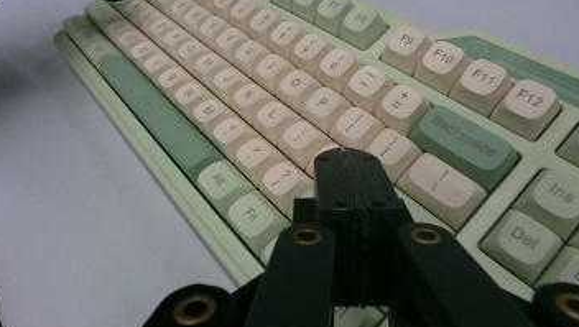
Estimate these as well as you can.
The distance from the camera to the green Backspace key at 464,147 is 12.6 cm.
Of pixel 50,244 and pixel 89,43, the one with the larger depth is pixel 89,43.
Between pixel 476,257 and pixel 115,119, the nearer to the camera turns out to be pixel 476,257.
